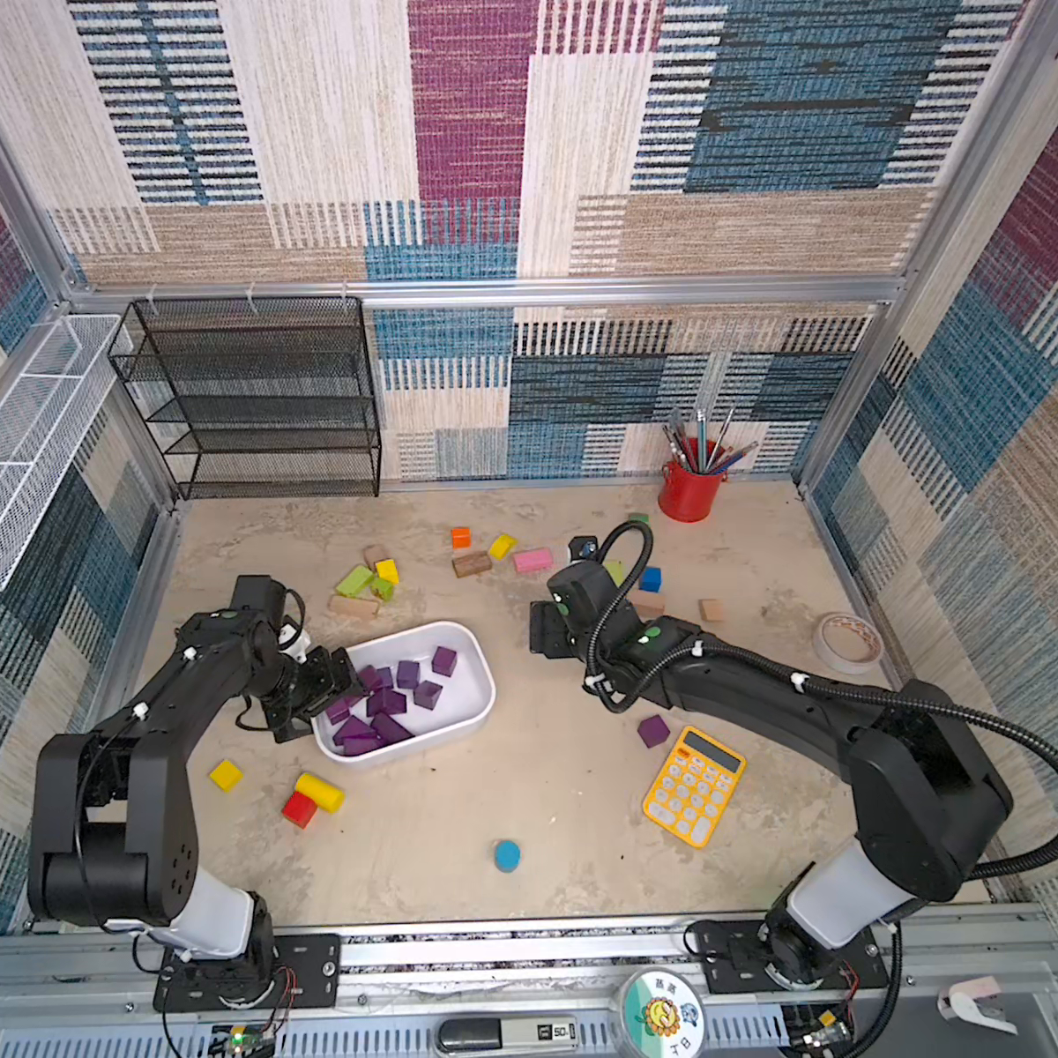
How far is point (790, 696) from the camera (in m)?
0.524
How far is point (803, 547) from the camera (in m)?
1.145
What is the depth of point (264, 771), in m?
0.900
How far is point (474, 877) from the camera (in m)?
0.819
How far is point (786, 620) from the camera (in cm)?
104.1
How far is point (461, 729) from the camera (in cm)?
87.8
